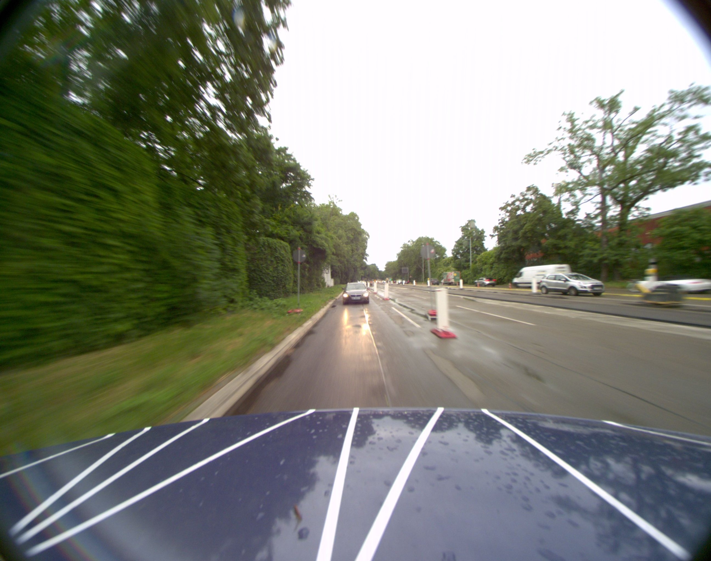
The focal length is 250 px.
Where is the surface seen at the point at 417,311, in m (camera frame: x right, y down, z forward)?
(3.10, 1.44, 12.70)

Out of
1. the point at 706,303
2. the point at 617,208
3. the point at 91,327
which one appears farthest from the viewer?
the point at 617,208

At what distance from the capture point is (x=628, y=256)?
23.2 meters

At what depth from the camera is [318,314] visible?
11.5m

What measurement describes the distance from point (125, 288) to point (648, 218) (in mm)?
39116

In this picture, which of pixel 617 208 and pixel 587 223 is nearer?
pixel 617 208

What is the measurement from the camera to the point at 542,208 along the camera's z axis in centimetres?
2738

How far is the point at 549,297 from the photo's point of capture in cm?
1650

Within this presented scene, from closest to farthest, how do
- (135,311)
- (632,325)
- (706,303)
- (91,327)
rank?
(91,327) < (135,311) < (632,325) < (706,303)

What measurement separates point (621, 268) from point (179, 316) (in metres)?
34.6

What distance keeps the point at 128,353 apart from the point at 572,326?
1172cm

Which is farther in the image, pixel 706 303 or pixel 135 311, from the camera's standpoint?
pixel 706 303

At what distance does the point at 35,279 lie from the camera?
3758 millimetres

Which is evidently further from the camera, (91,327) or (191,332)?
(191,332)

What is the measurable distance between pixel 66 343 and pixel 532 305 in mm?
16981

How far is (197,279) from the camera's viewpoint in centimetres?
612

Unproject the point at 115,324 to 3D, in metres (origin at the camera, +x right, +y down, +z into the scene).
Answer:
(-4.62, 0.78, 4.78)

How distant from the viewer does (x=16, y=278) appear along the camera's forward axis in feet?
11.7

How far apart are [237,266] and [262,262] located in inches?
299

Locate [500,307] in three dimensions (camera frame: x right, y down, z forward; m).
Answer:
(7.89, 1.31, 13.71)

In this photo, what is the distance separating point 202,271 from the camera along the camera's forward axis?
6.29m

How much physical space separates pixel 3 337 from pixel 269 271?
13.7 meters

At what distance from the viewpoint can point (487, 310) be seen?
12252mm
